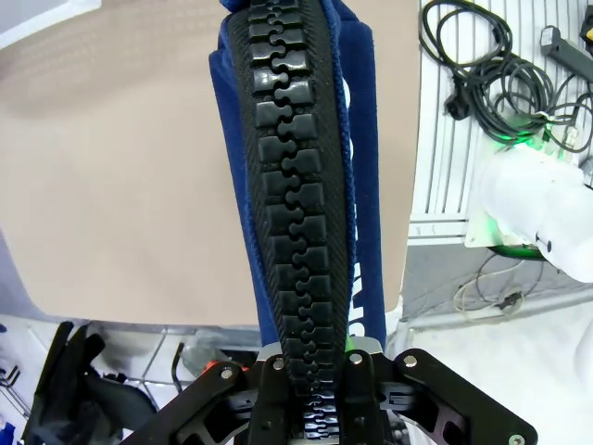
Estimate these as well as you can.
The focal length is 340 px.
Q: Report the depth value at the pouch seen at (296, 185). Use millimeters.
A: Depth: 65 millimeters.
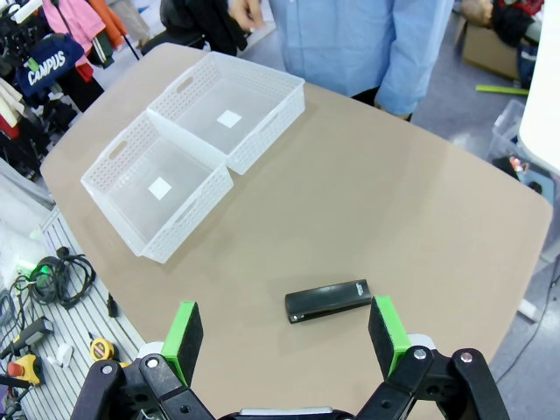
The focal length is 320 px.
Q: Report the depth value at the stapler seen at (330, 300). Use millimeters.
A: Depth: 402 millimeters.
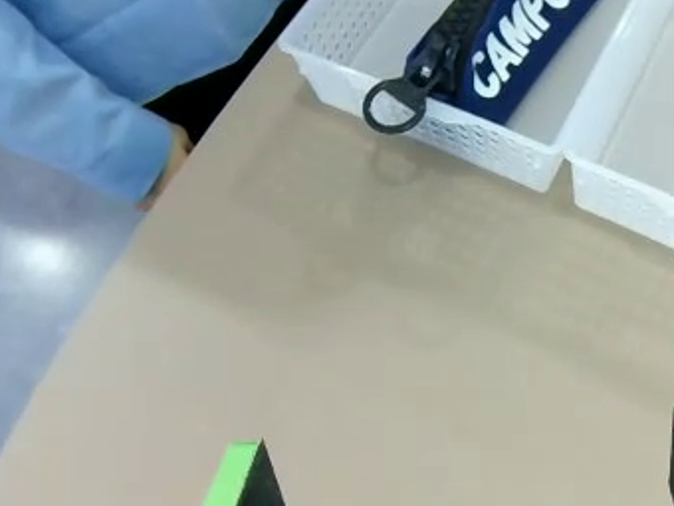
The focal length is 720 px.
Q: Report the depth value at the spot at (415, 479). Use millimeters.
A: Depth: 427 millimeters.
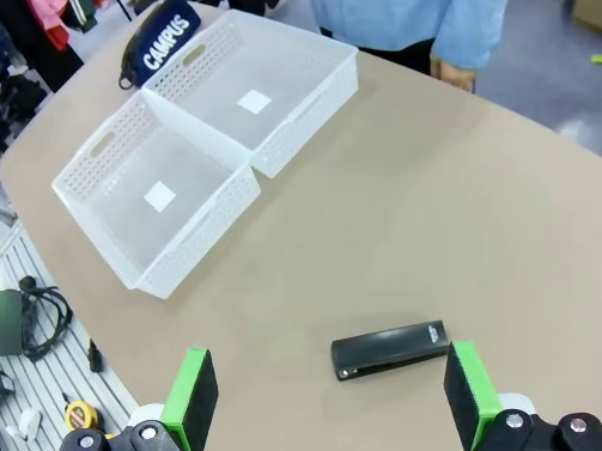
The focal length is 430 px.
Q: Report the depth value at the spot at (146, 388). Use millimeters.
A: Depth: 492 millimeters.
